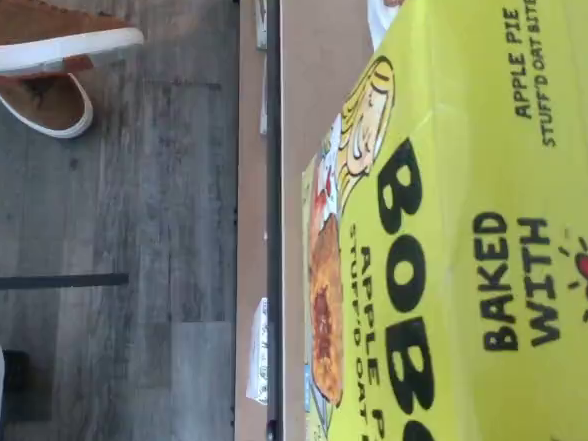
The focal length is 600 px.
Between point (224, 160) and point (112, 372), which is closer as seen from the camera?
point (112, 372)

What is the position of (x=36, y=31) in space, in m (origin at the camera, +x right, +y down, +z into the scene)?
(-0.373, -0.273, 0.887)

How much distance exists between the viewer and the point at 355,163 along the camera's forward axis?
189 millimetres

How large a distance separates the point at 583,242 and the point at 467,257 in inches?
1.02

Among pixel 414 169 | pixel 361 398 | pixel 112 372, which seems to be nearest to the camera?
pixel 414 169

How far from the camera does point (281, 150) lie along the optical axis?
0.971 ft

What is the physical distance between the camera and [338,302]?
0.200 meters

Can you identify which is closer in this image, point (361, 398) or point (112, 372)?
point (361, 398)

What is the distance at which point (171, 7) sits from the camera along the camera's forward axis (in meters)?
1.125

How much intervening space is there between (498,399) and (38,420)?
3.038 feet

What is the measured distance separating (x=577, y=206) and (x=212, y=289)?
891mm

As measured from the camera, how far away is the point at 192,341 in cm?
96.5

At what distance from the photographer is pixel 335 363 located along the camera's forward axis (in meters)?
0.202

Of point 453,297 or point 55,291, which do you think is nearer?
point 453,297

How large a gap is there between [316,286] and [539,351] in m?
0.119

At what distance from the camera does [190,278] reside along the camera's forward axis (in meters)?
0.993

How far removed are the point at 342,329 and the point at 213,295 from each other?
81.5 centimetres

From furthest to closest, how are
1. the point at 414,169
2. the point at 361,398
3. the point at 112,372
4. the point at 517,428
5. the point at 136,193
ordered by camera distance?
the point at 136,193, the point at 112,372, the point at 361,398, the point at 414,169, the point at 517,428

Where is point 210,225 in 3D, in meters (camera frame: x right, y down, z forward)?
(-0.142, 0.008, 1.022)

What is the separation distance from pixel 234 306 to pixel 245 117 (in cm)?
31.4

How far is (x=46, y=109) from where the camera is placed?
980 millimetres

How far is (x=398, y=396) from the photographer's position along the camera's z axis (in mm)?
146

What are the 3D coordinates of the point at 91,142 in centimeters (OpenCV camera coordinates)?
(-34.3, -13.2, 103.2)
